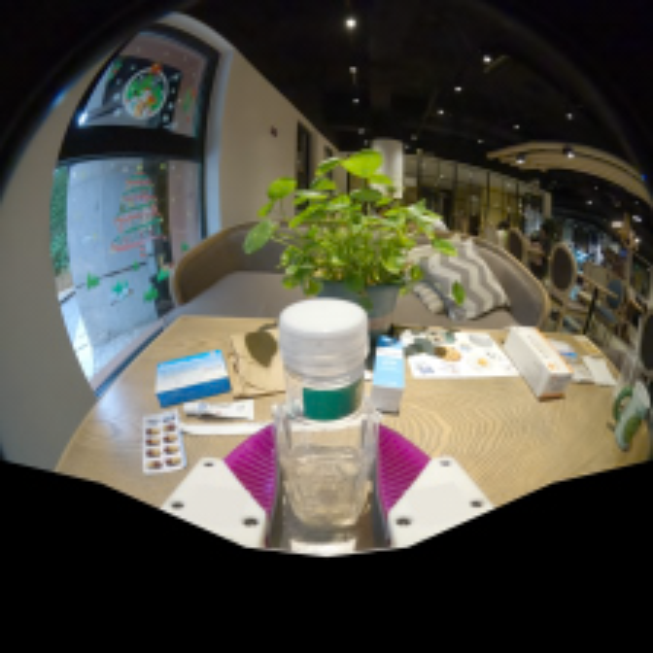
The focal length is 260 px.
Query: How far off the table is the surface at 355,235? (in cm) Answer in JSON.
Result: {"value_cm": 18.3}
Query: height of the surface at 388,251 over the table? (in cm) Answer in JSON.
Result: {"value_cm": 16.8}
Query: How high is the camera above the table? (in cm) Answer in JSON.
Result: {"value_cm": 22.3}
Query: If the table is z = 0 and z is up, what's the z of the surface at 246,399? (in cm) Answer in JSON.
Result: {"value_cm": 0.0}
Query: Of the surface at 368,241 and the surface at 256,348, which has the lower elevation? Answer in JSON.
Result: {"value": "surface at 256,348"}
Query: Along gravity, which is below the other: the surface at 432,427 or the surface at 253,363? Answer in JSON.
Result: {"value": "surface at 432,427"}
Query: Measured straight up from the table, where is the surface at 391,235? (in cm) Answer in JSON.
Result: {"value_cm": 18.7}
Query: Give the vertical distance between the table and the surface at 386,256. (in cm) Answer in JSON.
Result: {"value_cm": 16.2}
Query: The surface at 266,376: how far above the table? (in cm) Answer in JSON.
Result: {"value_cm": 1.8}
